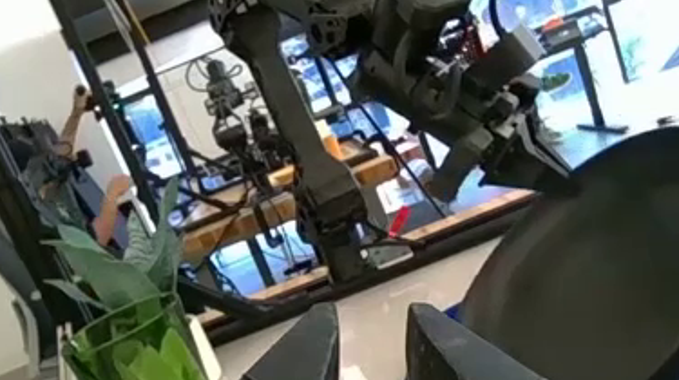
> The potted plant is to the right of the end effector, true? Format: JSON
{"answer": false}
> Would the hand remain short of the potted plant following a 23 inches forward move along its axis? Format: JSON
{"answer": false}
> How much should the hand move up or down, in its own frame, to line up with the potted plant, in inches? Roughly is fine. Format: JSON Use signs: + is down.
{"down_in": 7}
